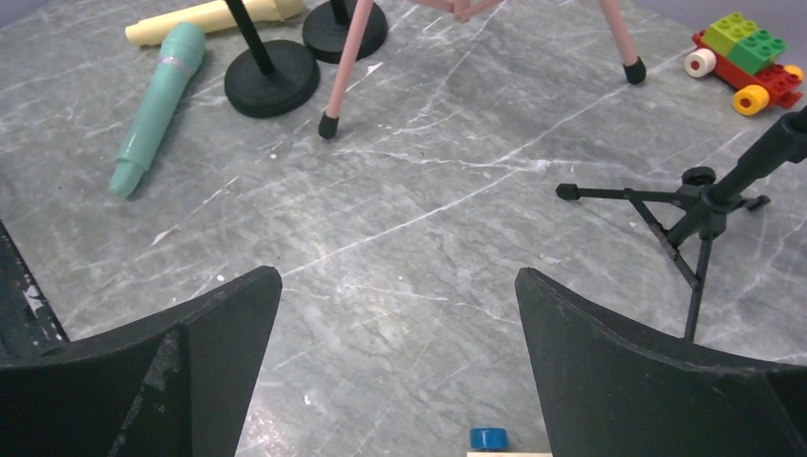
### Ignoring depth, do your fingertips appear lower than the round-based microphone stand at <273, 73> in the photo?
Yes

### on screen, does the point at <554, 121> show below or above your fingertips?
Above

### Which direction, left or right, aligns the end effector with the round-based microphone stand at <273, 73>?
Left

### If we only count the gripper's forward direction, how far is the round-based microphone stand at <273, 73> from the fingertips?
36.7 cm

